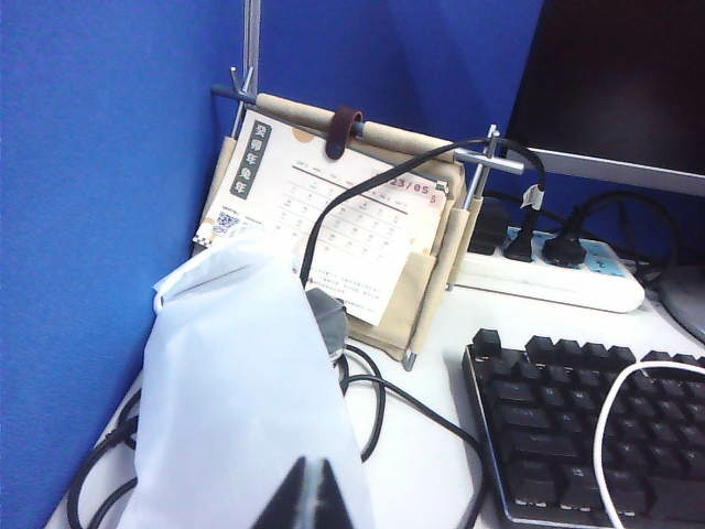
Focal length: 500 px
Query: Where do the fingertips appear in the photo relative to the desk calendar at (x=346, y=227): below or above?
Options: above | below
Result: below
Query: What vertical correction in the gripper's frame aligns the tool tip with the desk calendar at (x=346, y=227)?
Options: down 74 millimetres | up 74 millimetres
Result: down 74 millimetres
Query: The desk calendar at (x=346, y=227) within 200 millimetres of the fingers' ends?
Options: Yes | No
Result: No
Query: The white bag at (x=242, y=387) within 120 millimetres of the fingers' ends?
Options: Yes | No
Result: No
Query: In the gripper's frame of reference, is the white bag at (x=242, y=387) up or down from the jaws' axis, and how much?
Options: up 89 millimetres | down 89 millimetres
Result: down 89 millimetres
